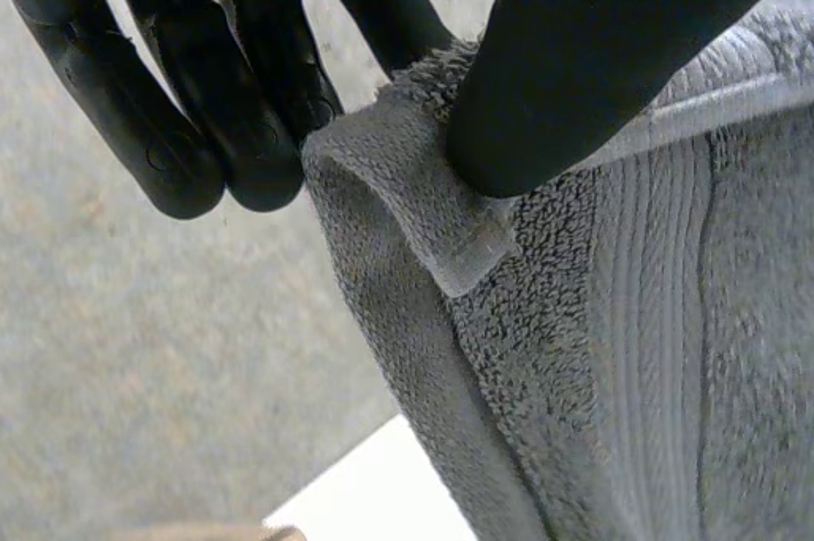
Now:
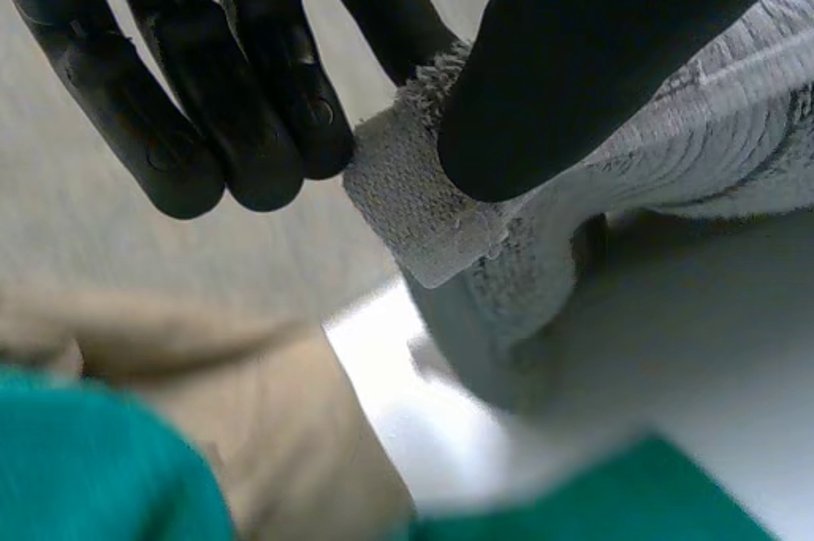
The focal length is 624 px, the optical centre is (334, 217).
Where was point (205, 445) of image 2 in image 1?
out of view
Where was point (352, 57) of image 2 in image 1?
[309, 290]
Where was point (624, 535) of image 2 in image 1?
out of view
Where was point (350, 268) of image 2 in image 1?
[316, 444]
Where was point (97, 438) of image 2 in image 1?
out of view
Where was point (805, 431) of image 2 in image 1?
out of view
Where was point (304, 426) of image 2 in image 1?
out of view
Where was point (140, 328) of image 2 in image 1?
out of view
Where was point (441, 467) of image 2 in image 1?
out of view
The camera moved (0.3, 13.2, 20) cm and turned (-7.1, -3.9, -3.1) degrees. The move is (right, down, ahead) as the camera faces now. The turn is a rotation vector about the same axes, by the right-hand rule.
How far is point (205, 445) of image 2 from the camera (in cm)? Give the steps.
In image 1: out of view, so can't triangulate
Estimated depth ≈ 26.8 cm
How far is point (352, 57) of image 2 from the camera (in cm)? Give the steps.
In image 1: (309, 290)
Lens distortion: small
Without the rotation = (309, 290) rotated by (7.1, 3.9, 3.1) degrees = (350, 212)
Parallax in y = 212 - 57 = 155 px
Pixels from centre = 212 - 217 = -5 px
Depth = (focal length * move down - pixels from centre * move ahead) / parallax = (624 * 13.2 - (-5) * 20) / 155 = (8236.8 - (-100)) / 155 = 8336.8 / 155 = 53.8 cm
